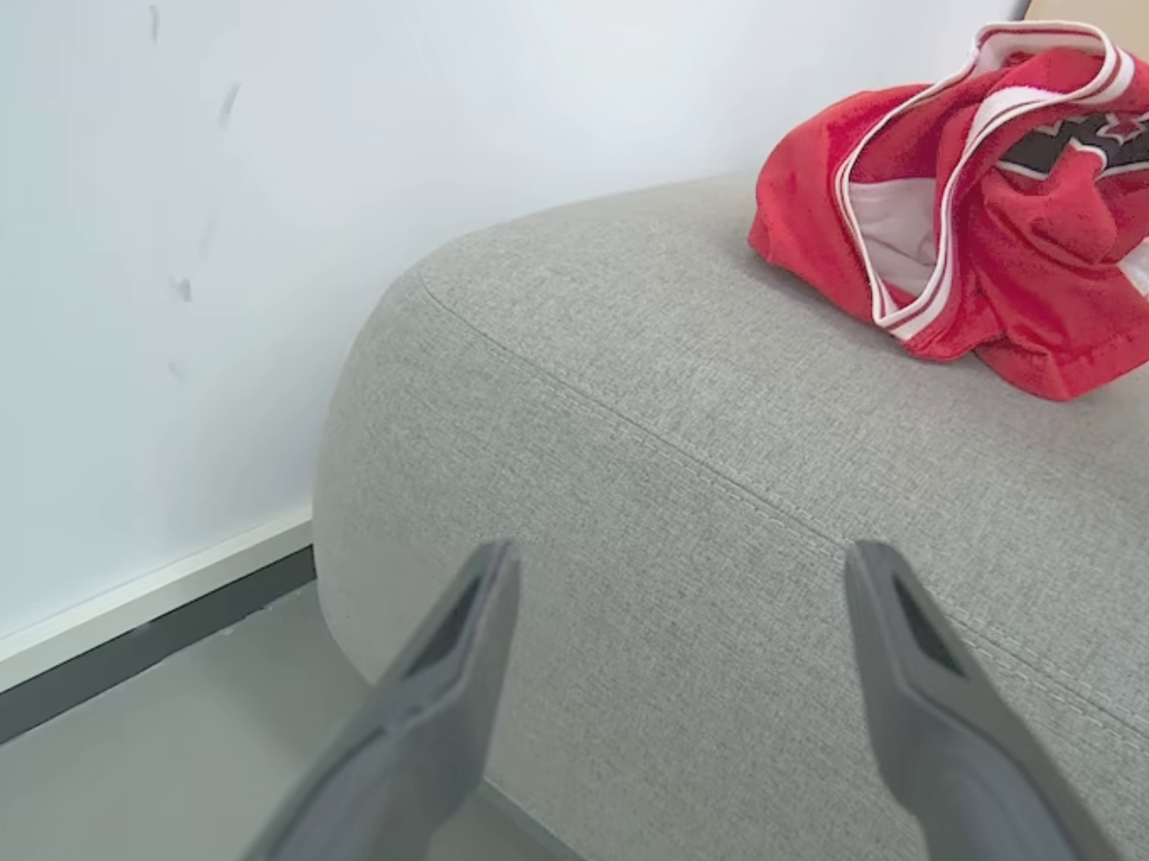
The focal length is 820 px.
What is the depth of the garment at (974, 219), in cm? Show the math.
Actual span ≈ 14.7 cm
Edges: (930, 357), (1039, 24)
Span in pixels = √((1039 - 930)² + (357 - 24)²) = 350 px
Depth = focal length × actual span / span in pixels = 820 × 14.7 / 350 = 34.4 cm
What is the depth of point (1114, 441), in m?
0.351
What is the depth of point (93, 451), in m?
0.427
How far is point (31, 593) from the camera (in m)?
0.439
